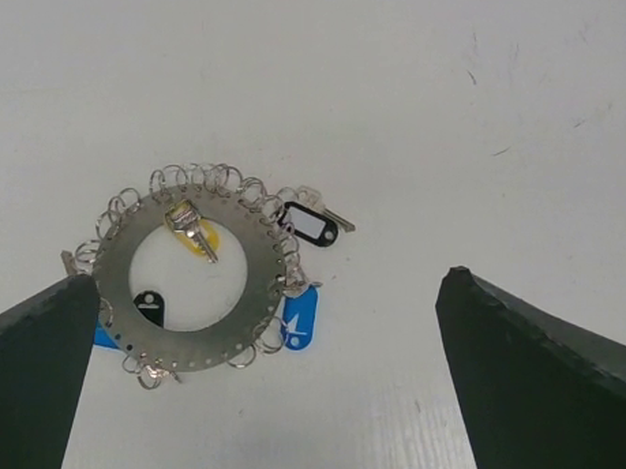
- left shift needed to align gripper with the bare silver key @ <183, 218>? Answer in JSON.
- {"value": true}
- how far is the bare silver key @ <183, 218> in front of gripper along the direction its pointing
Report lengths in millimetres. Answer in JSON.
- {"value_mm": 195}
